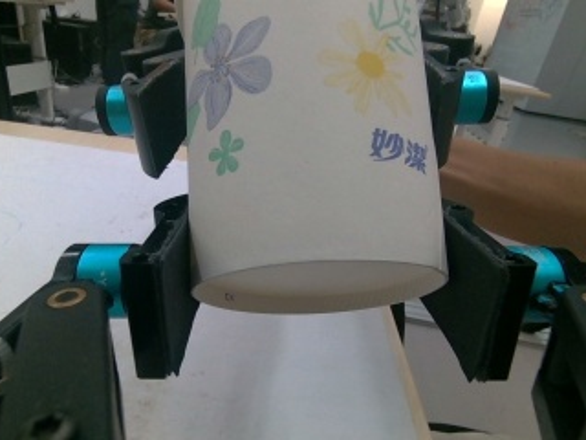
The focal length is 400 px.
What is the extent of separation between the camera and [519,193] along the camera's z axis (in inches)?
11.73

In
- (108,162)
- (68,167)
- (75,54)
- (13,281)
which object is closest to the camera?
(13,281)

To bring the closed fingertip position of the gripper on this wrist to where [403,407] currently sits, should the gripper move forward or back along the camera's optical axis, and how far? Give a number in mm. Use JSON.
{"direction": "forward", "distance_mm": 118}

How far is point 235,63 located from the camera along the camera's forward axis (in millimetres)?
68

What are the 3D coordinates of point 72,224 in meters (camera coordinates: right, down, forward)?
(-0.196, 0.004, 0.342)

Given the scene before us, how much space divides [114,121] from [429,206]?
92 millimetres

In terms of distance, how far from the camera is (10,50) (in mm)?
2038

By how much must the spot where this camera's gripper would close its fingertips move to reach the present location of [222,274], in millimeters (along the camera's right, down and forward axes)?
(-15, 1, -49)

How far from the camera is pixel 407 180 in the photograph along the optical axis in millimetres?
67

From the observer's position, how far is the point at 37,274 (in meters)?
0.28

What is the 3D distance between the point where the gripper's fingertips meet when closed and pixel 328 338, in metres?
0.18

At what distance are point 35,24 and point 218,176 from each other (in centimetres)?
278.4

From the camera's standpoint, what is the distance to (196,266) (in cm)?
7.1

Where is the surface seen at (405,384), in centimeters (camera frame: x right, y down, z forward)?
(6.9, 10.1, 24.8)

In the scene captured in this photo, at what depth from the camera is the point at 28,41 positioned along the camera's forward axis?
218.9cm

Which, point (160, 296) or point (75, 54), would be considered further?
point (75, 54)

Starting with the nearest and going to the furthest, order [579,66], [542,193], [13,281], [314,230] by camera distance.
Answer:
[314,230]
[13,281]
[542,193]
[579,66]

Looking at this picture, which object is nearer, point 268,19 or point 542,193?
point 268,19

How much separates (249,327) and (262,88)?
225mm

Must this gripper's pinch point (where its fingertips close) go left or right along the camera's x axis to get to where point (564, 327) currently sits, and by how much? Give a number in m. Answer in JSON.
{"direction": "right", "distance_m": 0.040}

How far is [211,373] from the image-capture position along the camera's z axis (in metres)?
0.23

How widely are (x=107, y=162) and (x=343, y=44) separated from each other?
1.577ft

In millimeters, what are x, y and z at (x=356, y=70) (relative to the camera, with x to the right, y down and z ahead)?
(10, -25, 66)

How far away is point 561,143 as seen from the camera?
12.943 ft

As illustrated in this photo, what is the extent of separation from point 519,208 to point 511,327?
0.876ft

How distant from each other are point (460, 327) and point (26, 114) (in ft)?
8.84

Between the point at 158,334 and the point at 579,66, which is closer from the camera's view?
the point at 158,334
